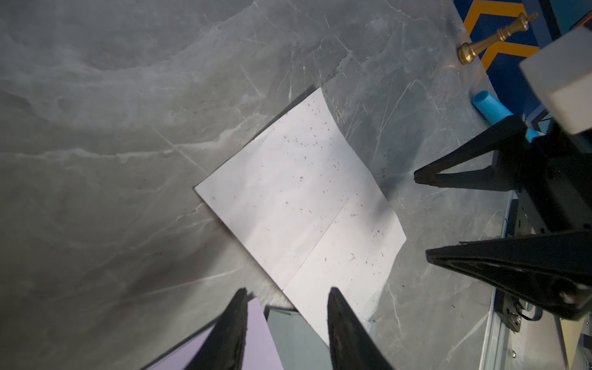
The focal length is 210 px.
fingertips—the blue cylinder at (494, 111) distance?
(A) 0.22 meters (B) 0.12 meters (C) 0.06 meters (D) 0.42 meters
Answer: (D)
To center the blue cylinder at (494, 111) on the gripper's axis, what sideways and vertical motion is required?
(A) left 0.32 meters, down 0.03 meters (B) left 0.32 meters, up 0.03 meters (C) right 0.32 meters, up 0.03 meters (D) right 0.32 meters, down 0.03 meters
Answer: (C)
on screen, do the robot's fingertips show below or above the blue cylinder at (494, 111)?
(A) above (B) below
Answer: (B)
